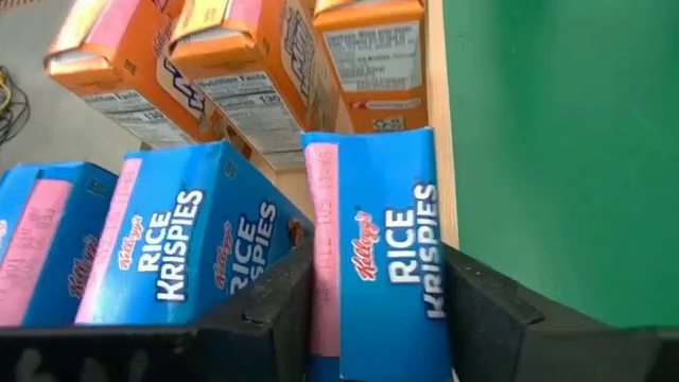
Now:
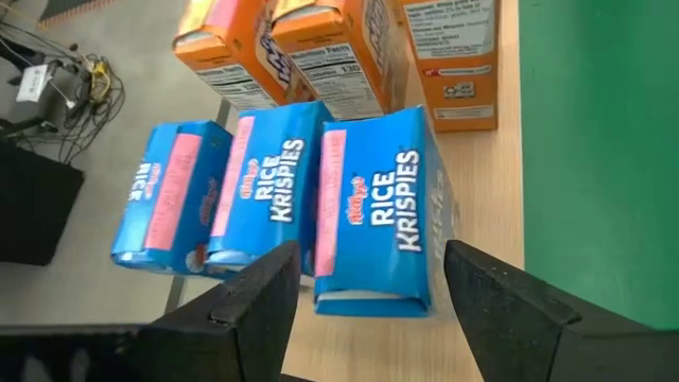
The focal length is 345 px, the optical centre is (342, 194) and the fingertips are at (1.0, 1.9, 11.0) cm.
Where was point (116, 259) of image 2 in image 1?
out of view
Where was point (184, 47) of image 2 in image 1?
[59, 68]
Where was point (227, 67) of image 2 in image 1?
[120, 93]
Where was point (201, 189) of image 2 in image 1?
[70, 251]
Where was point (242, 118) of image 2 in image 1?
[127, 160]
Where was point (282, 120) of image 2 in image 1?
[178, 165]
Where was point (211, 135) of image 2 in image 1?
[88, 180]
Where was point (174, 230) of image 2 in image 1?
[22, 314]
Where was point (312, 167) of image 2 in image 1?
[212, 227]
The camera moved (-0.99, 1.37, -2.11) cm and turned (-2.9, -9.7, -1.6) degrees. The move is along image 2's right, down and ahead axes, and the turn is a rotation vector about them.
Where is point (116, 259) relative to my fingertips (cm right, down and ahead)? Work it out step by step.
In image 1: out of view, so can't triangulate
Depth by eye ~ 14.8 cm
Right of the camera = (x - centre x) * depth / focal length = (116 - 342) * 14.8 / 345 = -9.7 cm
Down from the camera = (y - centre y) * depth / focal length = (259 - 194) * 14.8 / 345 = 2.8 cm
From the fingertips = (right, down, depth) - fingertips = (-9.7, 2.8, 14.8) - (1.0, 1.9, 11.0) = (-10.7, 0.9, 3.8) cm
Would closing now pinch that exact spot? no
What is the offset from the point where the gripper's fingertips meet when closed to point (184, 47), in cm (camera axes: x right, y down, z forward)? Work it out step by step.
In image 1: (59, 68)
Lens distortion: small
Corrected for the turn = (59, 68) rotated by (2.9, 9.7, 1.6) degrees = (145, 57)
Parallax in x = 145 - 184 = -39 px
Pixels from centre = 145 - 342 = -197 px
Depth = (focal length * move right - pixels from centre * move ahead) / parallax = (345 * (-0.99) - (-197) * (-2.11)) / (-39) = (-341.55 - 415.67) / (-39) = -757.22 / (-39) = 19.4 cm
Right of the camera ~ -9.0 cm
Down from the camera ~ -8.4 cm
From the fingertips = (right, down, depth) - fingertips = (-9.0, -8.4, 19.4) - (1.0, 1.9, 11.0) = (-10.0, -10.3, 8.4) cm
Would closing now pinch that exact spot? no
